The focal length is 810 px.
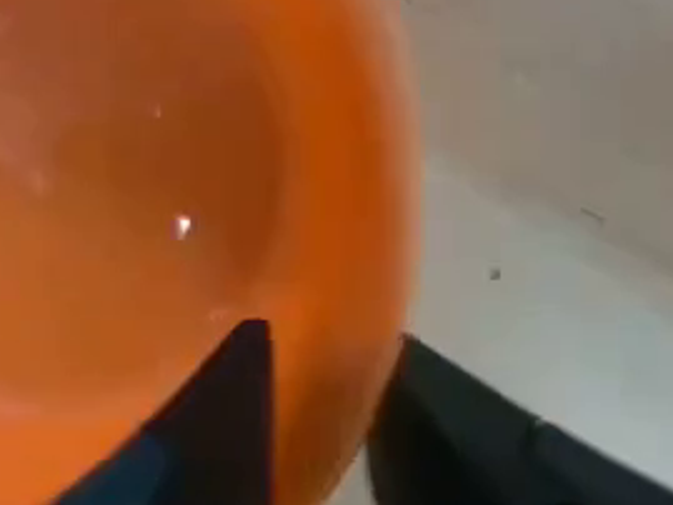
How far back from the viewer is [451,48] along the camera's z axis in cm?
12.7

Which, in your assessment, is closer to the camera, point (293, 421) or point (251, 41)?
point (293, 421)

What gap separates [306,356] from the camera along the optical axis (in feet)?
0.371

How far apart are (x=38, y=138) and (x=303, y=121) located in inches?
1.68

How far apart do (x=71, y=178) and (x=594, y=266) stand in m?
0.085

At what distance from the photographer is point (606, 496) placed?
0.220 ft

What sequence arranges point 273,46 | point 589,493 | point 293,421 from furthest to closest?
point 273,46, point 293,421, point 589,493

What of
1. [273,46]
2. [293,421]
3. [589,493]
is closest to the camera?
[589,493]

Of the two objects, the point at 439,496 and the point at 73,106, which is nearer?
the point at 439,496

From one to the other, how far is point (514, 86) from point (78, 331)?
8.1 cm

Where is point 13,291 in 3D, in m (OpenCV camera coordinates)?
(-0.054, 0.006, 0.131)

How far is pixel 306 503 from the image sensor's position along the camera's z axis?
3.63 inches

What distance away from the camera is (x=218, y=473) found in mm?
67

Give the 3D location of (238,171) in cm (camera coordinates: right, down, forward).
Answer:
(-1.6, -1.3, 12.7)

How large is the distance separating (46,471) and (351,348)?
5.8 centimetres

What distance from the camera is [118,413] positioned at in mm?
135

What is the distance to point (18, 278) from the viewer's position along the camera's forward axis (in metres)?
0.131

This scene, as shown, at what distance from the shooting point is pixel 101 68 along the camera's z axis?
12.3 centimetres

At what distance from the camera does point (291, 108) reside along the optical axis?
0.123 m

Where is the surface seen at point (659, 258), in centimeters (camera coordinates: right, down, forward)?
(5.1, 0.1, 13.5)

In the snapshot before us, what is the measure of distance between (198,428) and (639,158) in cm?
8.7

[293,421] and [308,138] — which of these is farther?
[308,138]
